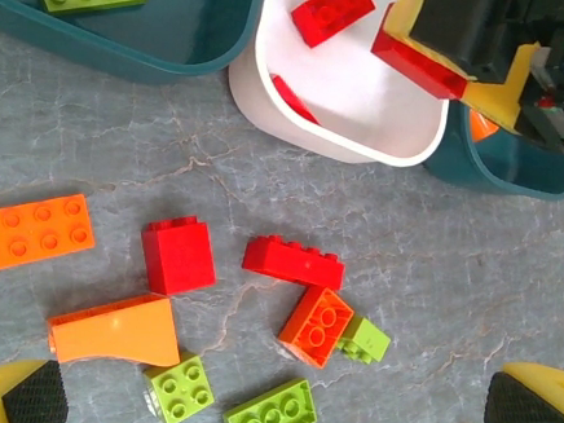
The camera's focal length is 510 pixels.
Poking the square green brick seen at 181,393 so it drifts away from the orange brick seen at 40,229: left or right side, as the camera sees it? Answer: left
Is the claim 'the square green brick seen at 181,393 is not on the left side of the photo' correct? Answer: no
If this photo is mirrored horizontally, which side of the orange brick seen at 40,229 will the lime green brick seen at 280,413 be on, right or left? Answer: left
